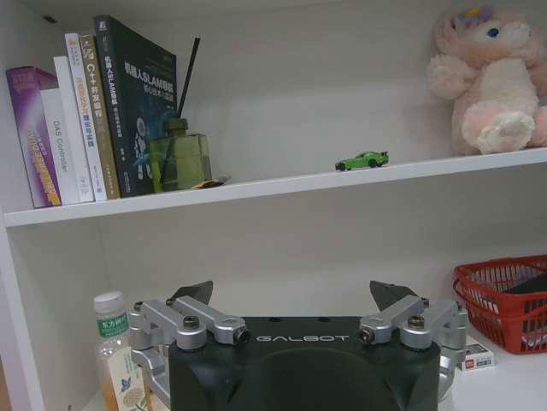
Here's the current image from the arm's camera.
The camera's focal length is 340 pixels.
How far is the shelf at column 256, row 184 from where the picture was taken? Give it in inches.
17.7
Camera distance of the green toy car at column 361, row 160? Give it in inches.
20.0
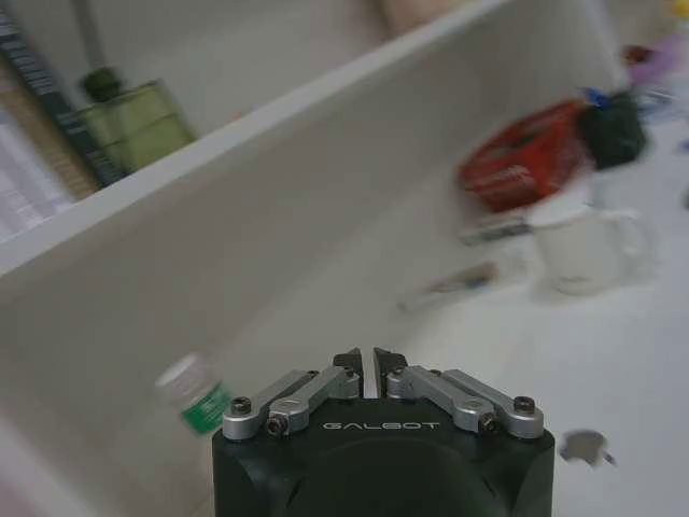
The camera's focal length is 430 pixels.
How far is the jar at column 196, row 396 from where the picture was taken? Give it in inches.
13.0
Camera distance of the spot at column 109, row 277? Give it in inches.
18.6
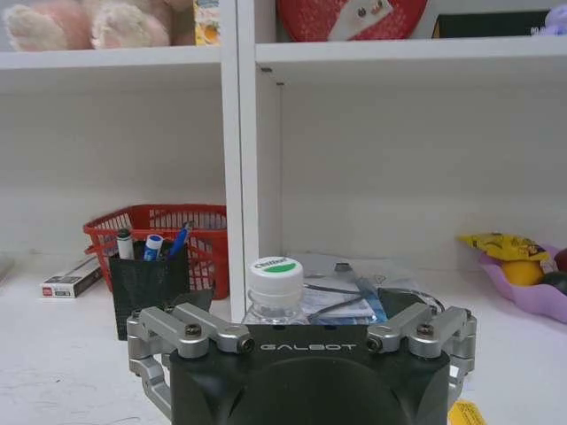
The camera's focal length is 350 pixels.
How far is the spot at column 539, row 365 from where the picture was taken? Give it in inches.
15.1
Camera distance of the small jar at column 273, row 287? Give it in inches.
7.5
